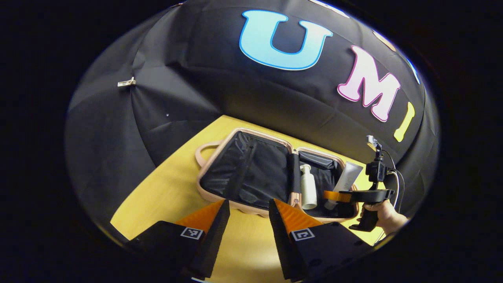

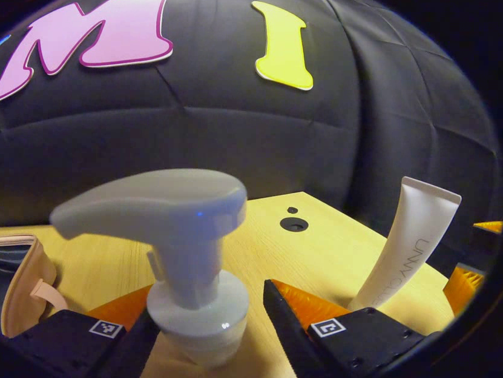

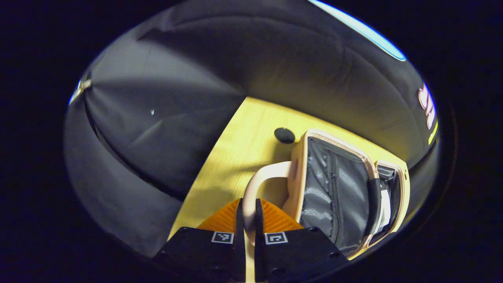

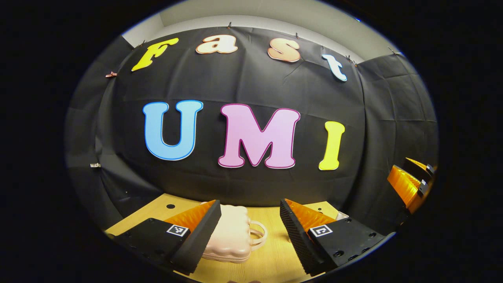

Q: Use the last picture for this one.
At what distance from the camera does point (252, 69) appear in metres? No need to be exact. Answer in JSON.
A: {"estimate_m": 0.51}
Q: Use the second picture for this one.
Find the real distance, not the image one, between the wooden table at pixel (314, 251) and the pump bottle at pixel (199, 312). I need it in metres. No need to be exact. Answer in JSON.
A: {"estimate_m": 0.25}
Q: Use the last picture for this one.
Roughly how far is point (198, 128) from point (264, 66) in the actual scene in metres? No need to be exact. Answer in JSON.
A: {"estimate_m": 0.45}
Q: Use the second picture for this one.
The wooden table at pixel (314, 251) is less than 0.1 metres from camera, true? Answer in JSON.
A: {"estimate": false}
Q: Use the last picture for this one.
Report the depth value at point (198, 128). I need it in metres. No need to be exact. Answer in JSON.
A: {"estimate_m": 0.50}
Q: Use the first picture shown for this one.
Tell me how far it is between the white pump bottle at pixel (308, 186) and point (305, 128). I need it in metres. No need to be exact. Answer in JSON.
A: {"estimate_m": 0.30}
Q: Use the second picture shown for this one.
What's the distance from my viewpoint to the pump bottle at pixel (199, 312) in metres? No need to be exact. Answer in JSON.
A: {"estimate_m": 0.08}
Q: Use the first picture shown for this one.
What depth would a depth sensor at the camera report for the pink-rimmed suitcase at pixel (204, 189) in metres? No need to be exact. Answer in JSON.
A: {"estimate_m": 0.26}
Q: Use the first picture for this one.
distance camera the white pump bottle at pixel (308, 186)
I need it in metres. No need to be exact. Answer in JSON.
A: {"estimate_m": 0.33}
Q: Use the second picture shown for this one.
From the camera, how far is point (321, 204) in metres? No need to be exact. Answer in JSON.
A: {"estimate_m": 0.47}
